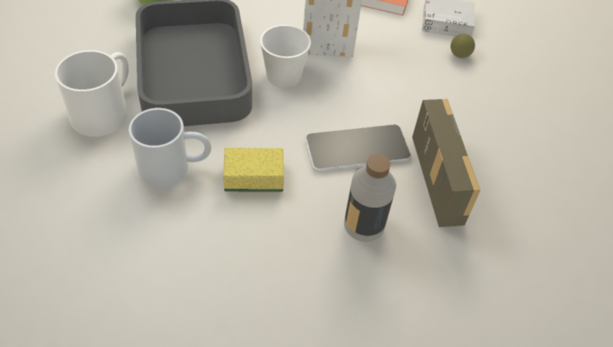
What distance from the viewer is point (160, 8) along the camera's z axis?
111.9 cm

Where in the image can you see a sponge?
[253,169]

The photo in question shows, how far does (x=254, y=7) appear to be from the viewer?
3.955 ft

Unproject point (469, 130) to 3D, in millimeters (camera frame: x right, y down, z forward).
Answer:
(263, -69, 1042)

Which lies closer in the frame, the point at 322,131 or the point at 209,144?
the point at 209,144

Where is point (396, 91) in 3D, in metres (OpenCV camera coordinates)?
(0.152, -0.138, 1.088)

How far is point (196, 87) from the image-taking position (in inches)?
41.70

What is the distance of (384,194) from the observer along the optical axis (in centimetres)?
82.1

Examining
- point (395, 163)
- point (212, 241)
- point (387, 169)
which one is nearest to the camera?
point (387, 169)

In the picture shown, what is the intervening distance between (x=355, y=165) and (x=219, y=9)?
398mm

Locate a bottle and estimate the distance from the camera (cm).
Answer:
(370, 199), 82.1 cm

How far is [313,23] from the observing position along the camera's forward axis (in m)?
1.079

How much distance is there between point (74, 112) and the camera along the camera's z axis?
0.948 meters

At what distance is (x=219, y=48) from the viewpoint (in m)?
1.123

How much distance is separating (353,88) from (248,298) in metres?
0.426

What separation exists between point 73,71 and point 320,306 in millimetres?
513

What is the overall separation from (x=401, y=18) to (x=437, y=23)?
74 millimetres

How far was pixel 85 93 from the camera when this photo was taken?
0.913 metres

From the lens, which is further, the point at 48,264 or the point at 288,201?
the point at 288,201
